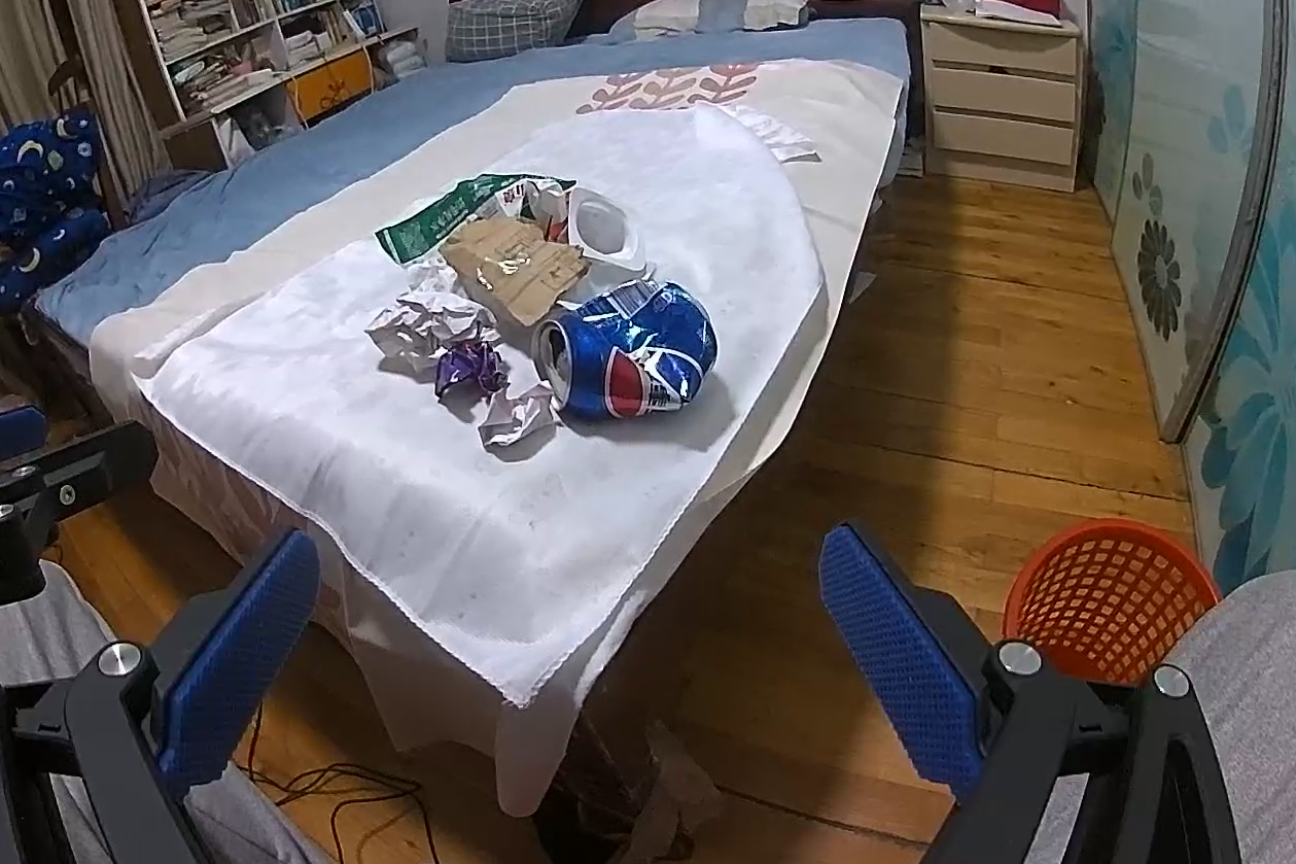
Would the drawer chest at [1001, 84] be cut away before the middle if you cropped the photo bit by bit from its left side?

No

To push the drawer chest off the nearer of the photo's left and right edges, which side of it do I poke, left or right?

Left

